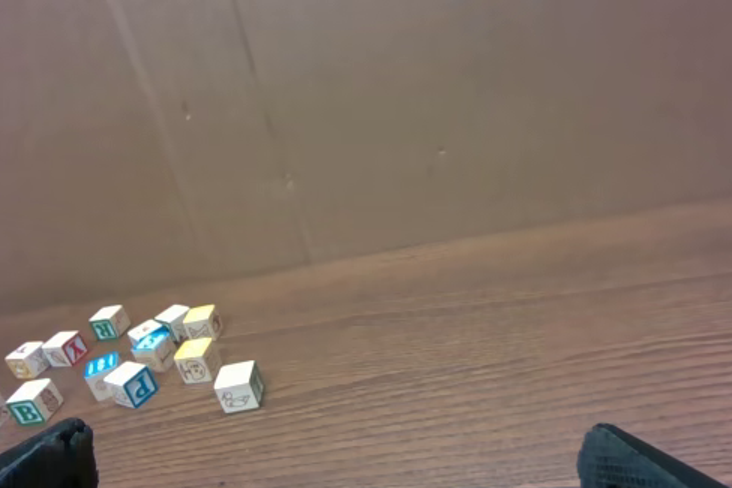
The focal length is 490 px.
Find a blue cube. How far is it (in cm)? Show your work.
Position in the image: (131, 386)
Edges: (114, 401), (148, 367)
Span in pixels = sqrt((148 - 114)^2 + (401 - 367)^2) = 48 px
Physical span ≈ 4.4 cm
Distance = focal length * physical span / span in pixels = 490 * 4.4 / 48 = 44.9 cm
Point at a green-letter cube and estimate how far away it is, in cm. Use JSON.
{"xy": [27, 404], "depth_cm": 45.9}
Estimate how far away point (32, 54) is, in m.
0.59
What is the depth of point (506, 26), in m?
0.52
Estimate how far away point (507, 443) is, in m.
0.32
